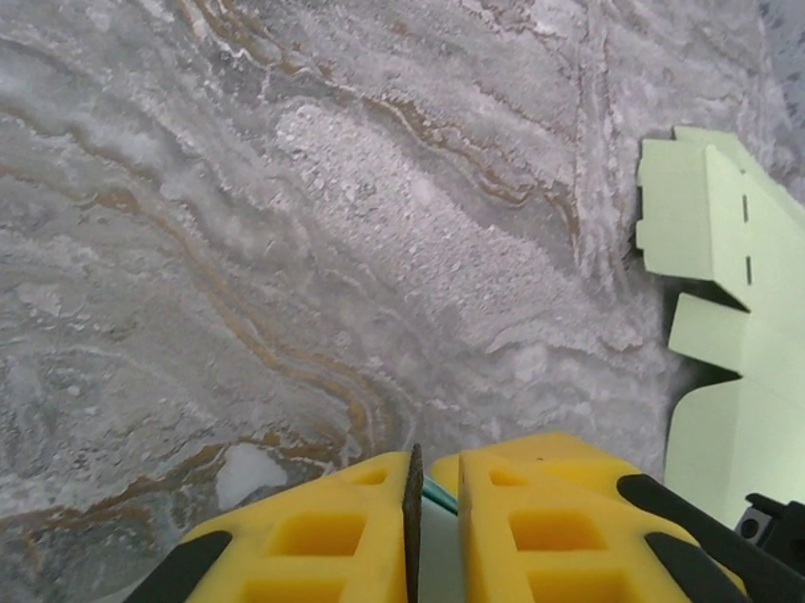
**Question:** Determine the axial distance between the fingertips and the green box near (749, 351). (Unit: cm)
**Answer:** About 19.5 cm along the axis.

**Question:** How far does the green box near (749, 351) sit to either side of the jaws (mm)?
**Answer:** That's 188 mm to the right.

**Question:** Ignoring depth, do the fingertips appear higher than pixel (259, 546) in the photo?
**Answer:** Yes.

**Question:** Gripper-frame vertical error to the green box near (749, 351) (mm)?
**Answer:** Move 97 mm down.

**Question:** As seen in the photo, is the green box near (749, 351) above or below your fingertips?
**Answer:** In the photo, the green box near (749, 351) is above the fingertips.

